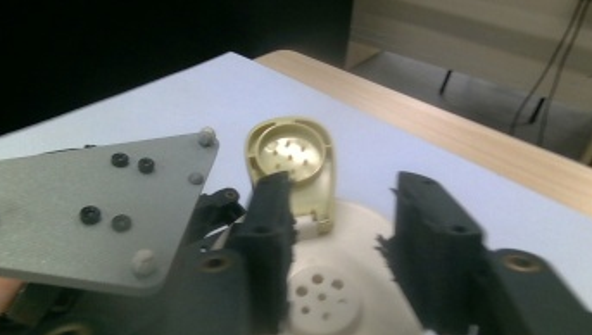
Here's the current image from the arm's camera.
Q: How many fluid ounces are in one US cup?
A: There are 8 US fluid ounces in one US cup.
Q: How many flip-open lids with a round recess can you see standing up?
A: One
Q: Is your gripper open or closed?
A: Open
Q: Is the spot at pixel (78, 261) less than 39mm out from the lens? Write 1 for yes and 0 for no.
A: 0
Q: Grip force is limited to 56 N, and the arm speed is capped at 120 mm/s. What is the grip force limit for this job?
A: 56 N
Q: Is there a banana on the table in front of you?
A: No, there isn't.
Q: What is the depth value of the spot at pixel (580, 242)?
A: 266mm
